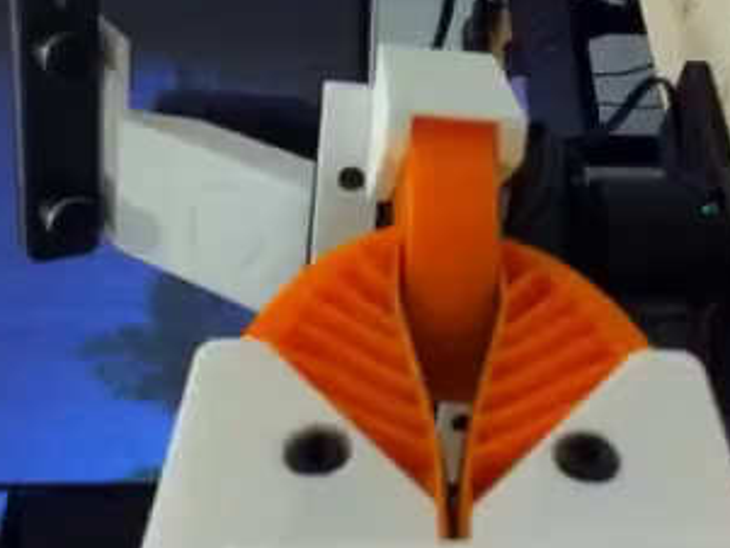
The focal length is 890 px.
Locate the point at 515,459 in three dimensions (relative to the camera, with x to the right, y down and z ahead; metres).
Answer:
(0.020, 0.024, 0.118)

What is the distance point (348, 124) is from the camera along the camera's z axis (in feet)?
0.855

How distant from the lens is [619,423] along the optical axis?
11.7cm

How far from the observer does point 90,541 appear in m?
1.867

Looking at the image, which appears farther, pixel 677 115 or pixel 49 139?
pixel 677 115

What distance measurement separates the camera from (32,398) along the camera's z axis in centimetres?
224.6

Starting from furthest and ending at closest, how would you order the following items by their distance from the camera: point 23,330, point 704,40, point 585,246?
point 23,330, point 704,40, point 585,246

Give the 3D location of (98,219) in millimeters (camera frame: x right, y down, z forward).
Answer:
(-100, -21, 342)

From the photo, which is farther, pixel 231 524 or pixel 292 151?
pixel 292 151

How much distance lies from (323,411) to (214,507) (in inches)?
0.74

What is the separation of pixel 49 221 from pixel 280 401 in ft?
0.792

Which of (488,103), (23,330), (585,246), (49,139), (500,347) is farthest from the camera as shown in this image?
(23,330)

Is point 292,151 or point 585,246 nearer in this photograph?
point 292,151

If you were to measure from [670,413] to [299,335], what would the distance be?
0.181 ft

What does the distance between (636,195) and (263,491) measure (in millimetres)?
340

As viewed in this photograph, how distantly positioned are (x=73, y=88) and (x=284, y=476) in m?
0.247

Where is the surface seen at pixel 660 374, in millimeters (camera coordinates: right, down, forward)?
(42, 14, 125)

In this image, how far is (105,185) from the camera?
0.338 m

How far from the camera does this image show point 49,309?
2.345m

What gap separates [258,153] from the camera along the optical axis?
30.9cm

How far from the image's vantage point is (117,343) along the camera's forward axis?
2306 millimetres

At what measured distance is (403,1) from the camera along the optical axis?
9.165ft

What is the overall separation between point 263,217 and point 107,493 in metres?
1.744
